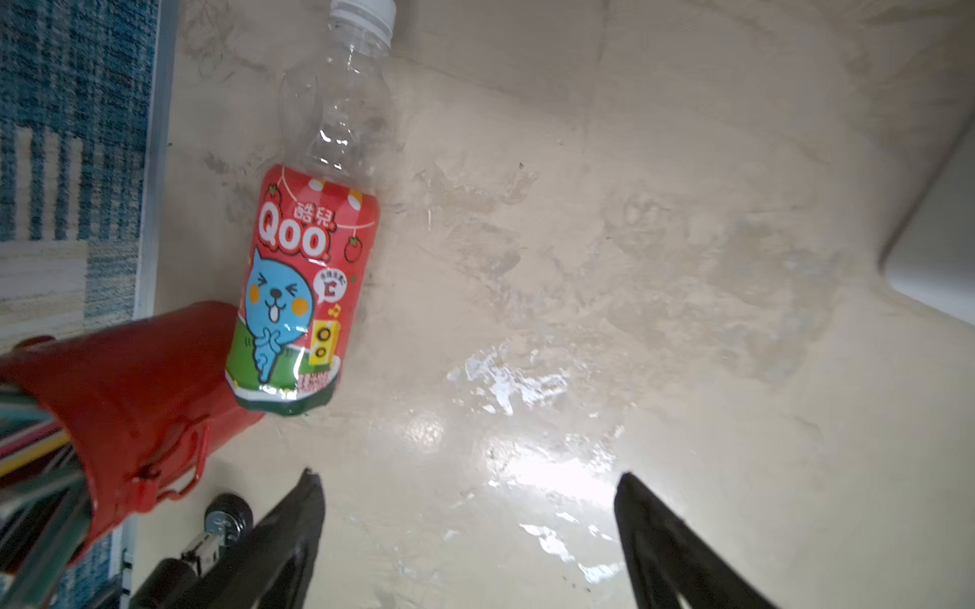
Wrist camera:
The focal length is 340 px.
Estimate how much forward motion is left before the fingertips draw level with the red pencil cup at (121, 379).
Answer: Along the gripper's pointing direction, the red pencil cup at (121, 379) lies ahead of the fingertips by 59 mm.
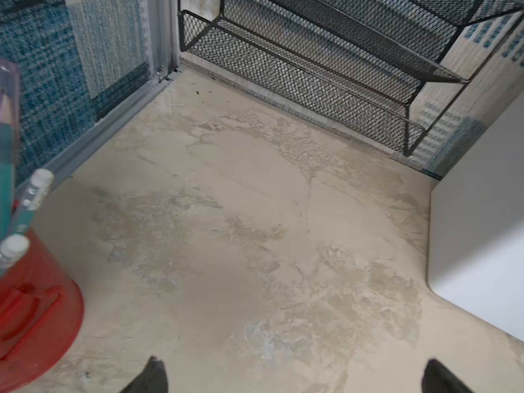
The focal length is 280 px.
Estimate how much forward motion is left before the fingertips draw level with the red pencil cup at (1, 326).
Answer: Along the gripper's pointing direction, the red pencil cup at (1, 326) lies ahead of the fingertips by 37 mm.
